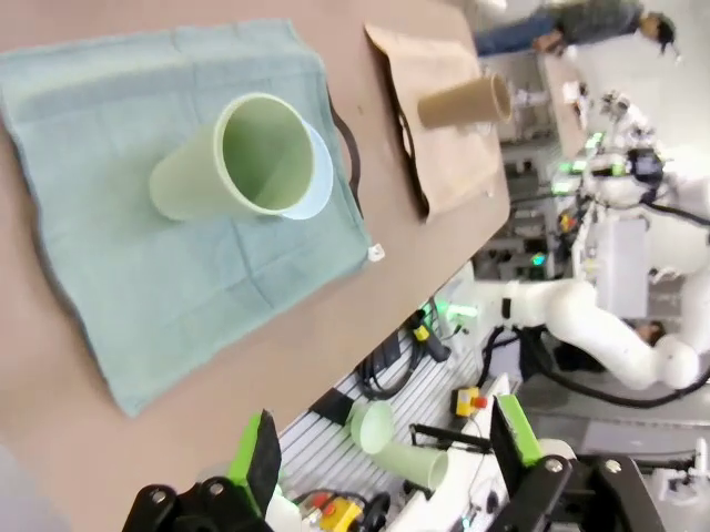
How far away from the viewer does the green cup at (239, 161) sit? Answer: 326 millimeters.
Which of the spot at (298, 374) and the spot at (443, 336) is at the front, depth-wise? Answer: The spot at (298, 374).
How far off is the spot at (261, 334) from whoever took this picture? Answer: 465 millimeters.
